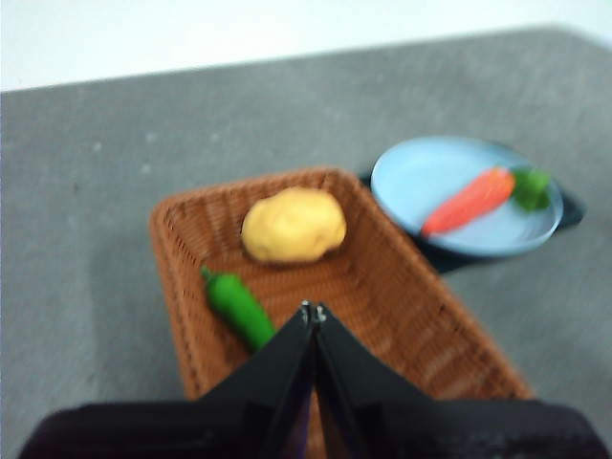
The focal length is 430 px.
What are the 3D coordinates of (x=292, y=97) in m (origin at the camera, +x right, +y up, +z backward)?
(-0.033, 0.209, -0.683)

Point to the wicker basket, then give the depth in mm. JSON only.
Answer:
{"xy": [173, 225], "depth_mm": 371}

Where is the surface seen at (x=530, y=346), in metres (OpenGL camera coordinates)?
(0.182, -0.098, -0.365)

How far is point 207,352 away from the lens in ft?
0.969

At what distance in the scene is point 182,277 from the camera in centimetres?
32.2

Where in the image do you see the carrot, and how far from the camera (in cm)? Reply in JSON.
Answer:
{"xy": [469, 200], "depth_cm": 46.6}

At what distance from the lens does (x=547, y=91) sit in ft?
2.462

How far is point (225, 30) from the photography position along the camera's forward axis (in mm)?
716

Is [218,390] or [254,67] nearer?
[218,390]

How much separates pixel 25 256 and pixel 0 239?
4.0cm

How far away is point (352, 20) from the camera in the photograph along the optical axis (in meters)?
0.804

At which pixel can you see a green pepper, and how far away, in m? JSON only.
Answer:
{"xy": [240, 306], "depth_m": 0.325}

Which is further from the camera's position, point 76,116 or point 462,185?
point 76,116

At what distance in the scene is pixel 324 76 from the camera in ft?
2.454

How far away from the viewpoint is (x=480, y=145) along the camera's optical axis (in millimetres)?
587

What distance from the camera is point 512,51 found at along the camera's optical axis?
0.887 metres

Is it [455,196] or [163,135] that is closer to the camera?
[455,196]

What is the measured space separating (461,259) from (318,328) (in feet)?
1.173

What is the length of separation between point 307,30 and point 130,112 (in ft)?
1.150

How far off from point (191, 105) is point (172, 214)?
1.058 feet
